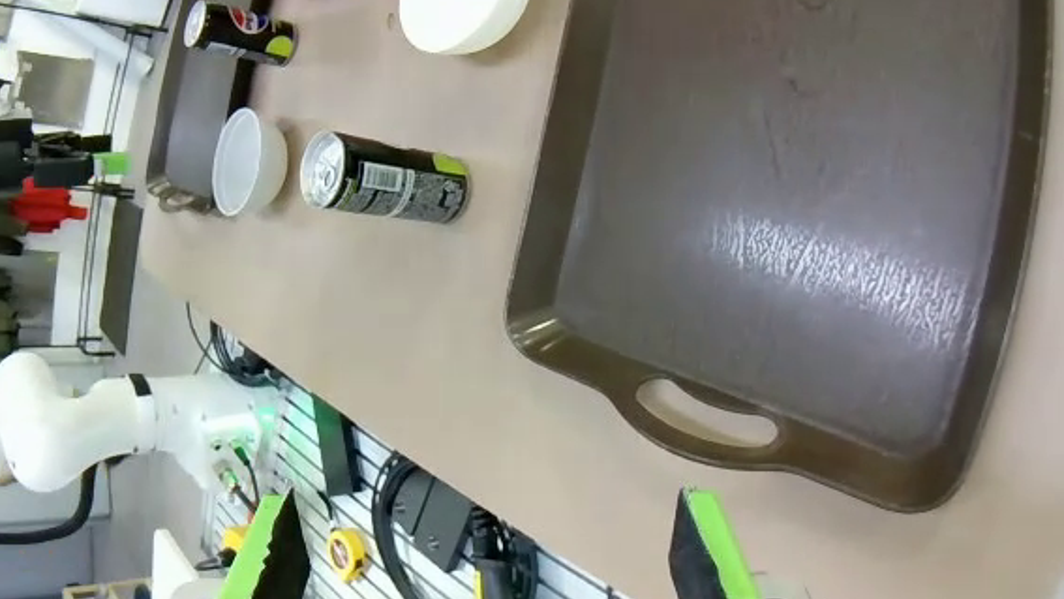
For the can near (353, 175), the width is 1.9 inches.
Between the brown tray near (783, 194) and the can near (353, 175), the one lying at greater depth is the can.
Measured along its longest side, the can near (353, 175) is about 4.7 inches.
